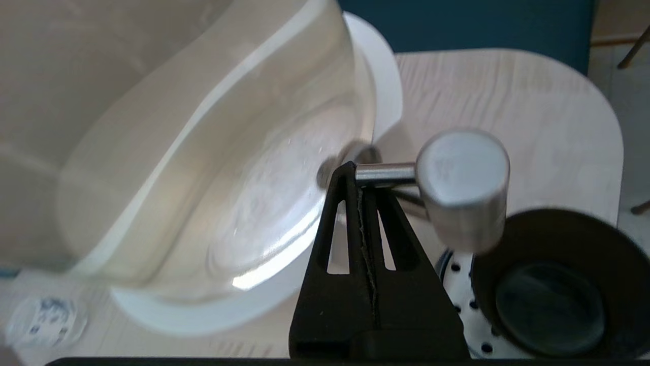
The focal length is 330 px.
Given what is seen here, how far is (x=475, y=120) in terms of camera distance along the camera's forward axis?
40.9 cm

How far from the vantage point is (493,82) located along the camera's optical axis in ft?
1.385

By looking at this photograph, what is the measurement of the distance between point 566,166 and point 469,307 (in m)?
0.189

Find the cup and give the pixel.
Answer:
(553,300)

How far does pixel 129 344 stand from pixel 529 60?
68.8 cm

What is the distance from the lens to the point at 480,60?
0.446m

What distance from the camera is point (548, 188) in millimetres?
336

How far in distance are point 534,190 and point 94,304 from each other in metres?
0.682

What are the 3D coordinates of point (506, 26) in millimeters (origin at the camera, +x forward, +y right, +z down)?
(820, 459, -406)

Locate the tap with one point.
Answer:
[462, 188]

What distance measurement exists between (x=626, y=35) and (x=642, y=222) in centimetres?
63.0

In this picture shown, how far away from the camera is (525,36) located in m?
0.781

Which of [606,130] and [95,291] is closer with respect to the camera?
[606,130]

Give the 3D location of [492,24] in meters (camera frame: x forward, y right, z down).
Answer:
(0.841, 0.435, -0.421)

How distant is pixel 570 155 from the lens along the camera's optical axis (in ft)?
1.119

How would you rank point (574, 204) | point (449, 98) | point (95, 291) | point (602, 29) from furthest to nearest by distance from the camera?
point (602, 29)
point (95, 291)
point (449, 98)
point (574, 204)

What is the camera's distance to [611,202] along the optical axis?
305mm

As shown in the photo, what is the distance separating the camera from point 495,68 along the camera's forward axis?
430 mm
